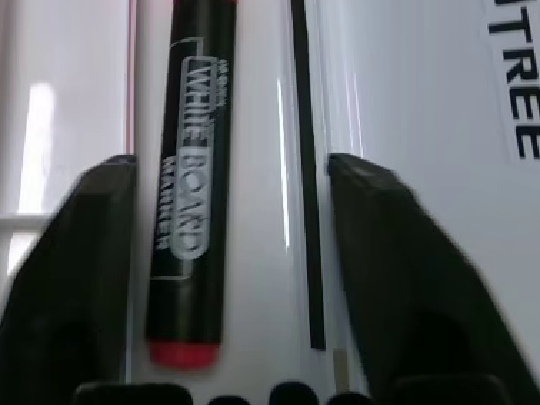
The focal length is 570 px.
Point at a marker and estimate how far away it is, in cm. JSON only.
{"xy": [190, 223], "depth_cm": 12.9}
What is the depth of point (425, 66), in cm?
13.2
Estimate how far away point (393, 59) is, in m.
0.139
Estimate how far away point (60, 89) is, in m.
0.145
